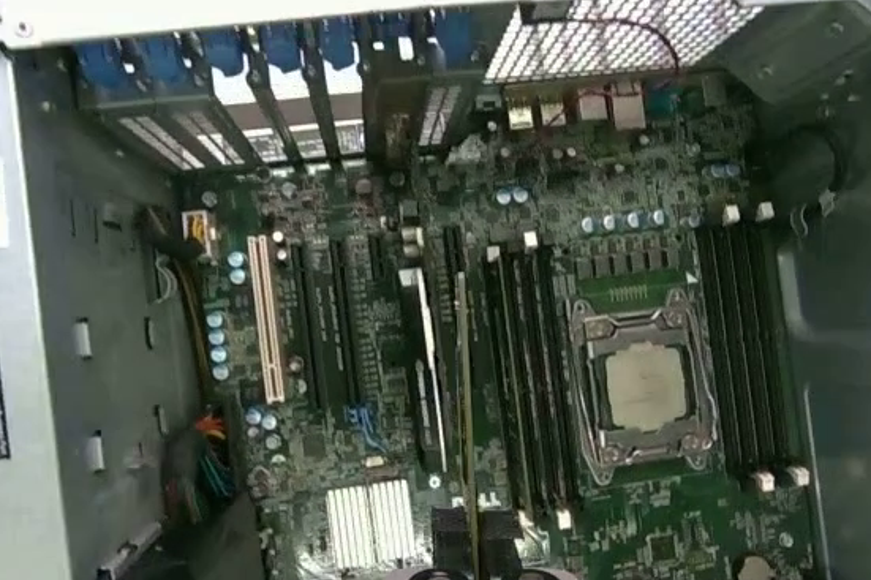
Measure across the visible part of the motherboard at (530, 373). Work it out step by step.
Physical size ≈ 30.5 cm
Opposite edges: (230, 416), (778, 338)
Size in pixels = √((778 - 230)² + (416 - 338)²) = 554 px
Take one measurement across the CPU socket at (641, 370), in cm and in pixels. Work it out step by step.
Physical size ≈ 8.2 cm
Opposite edges: (635, 313), (652, 460)
Size in pixels = √((652 - 635)² + (460 - 313)²) = 148 px
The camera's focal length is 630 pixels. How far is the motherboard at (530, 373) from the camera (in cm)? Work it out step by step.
Depth = focal length × physical size / size in pixels = 630 × 30.5 / 554 = 34.7 cm
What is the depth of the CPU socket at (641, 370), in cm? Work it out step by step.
Depth = focal length × physical size / size in pixels = 630 × 8.2 / 148 = 34.9 cm
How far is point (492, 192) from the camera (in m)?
0.347
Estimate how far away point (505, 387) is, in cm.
34.1
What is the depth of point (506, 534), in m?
0.151
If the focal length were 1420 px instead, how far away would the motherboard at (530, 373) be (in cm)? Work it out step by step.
Depth = focal length × physical size / size in pixels = 1420 × 30.5 / 554 = 78.2 cm
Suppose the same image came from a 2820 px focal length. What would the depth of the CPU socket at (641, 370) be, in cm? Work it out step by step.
Depth = focal length × physical size / size in pixels = 2820 × 8.2 / 148 = 156.2 cm
